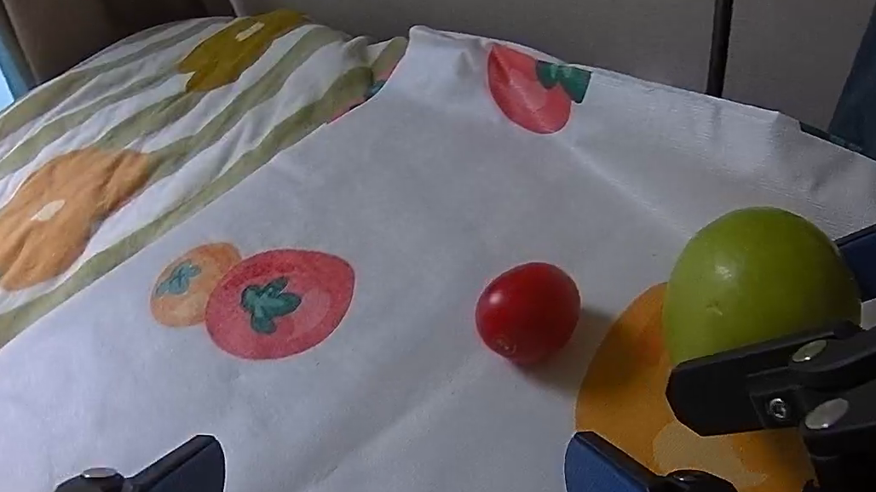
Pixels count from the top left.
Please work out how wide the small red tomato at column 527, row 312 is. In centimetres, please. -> Roughly 3.0 centimetres.
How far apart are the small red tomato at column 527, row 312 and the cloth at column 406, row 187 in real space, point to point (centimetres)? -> I get 10.9 centimetres.
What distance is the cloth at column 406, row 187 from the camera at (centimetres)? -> 27.3 centimetres from the camera.
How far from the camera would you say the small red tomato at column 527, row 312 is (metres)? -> Estimated at 0.184 metres.
